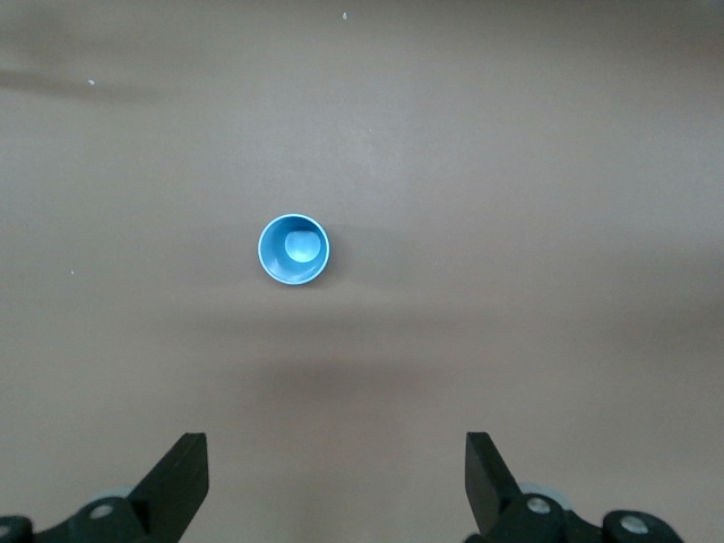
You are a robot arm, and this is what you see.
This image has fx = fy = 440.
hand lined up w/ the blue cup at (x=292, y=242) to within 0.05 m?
no
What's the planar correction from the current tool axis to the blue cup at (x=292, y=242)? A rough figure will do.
9 cm to the left / 7 cm up
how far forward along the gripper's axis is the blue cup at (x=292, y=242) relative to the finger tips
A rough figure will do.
43 cm
